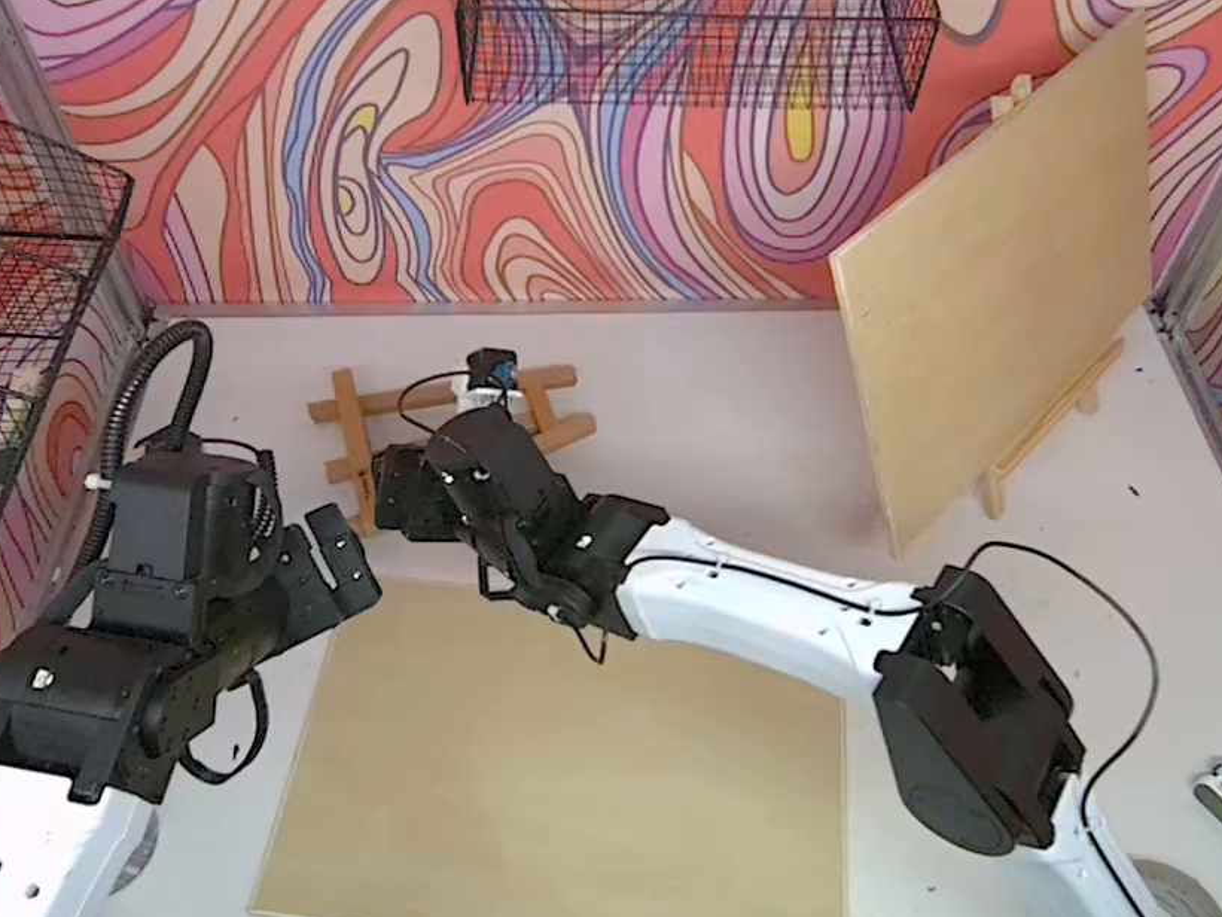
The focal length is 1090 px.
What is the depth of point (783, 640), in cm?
59.1
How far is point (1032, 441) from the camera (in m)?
1.00
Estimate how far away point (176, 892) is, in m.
0.84
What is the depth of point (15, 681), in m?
0.46
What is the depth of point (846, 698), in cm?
58.0
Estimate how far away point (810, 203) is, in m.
1.17
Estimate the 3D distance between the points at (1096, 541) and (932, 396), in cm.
31.7
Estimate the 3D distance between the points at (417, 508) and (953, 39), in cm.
66.4
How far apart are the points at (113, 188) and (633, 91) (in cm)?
48.5
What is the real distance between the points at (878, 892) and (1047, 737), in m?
0.32
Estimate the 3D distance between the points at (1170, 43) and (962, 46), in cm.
19.7
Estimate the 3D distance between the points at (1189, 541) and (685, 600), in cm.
64.7
